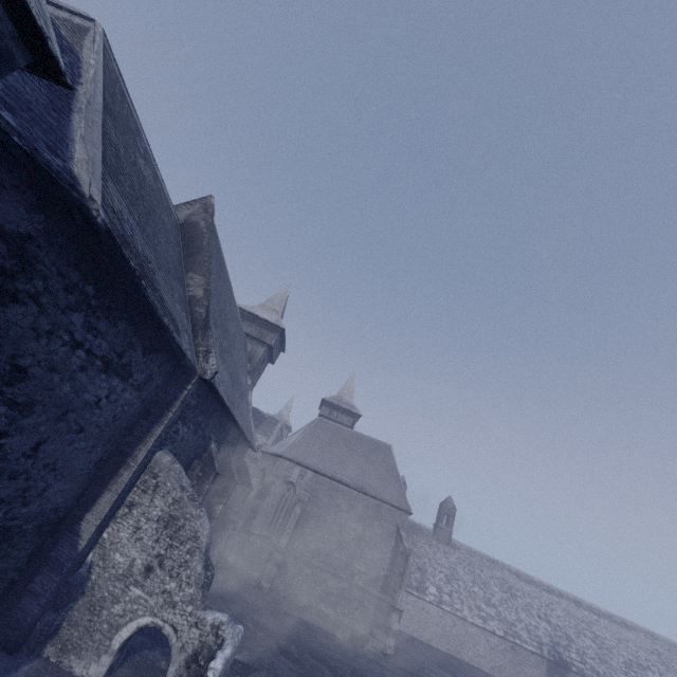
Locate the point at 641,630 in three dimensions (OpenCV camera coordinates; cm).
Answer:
(3276, 3162, 3659)

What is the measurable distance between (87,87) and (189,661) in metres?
12.0

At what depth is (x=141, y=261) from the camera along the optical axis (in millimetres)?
6789

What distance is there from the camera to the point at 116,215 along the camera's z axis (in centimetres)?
598

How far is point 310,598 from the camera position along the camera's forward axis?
68.7 feet

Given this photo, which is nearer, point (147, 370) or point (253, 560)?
point (147, 370)

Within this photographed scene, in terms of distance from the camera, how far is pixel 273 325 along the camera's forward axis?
2528 centimetres

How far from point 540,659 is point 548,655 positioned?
914 mm

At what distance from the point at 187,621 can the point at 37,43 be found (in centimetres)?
1064

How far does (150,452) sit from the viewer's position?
9.34m

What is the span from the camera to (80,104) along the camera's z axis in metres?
5.84

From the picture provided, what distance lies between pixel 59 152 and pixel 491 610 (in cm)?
4303

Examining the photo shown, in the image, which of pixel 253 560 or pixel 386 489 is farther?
pixel 386 489

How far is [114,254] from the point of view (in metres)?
6.23

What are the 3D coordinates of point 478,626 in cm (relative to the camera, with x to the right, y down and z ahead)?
(1236, 2543, 2986)

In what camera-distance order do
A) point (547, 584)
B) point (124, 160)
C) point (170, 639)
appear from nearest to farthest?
1. point (124, 160)
2. point (170, 639)
3. point (547, 584)

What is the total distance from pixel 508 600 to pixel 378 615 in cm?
2181

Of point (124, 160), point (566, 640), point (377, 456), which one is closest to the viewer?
point (124, 160)

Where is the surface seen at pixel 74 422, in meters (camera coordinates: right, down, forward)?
(-5.47, 1.74, 7.02)

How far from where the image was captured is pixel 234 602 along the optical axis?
16609 millimetres

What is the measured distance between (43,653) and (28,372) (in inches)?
271

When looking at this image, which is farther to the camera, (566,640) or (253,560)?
(566,640)

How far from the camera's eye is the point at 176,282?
392 inches
